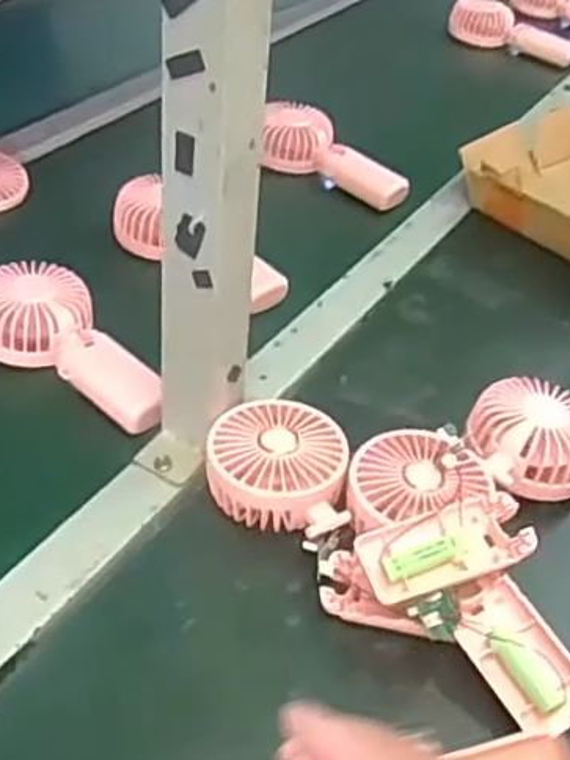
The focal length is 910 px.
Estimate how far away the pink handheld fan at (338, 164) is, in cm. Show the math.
Endpoints: (263, 129), (410, 185)
Physical size ≈ 16.1 cm
Size in the image = √((410 − 263)² + (185 − 129)²) = 157 px
Distance = focal length × physical size ÷ size in the image = 910 × 16.1 ÷ 157 = 93.3 cm
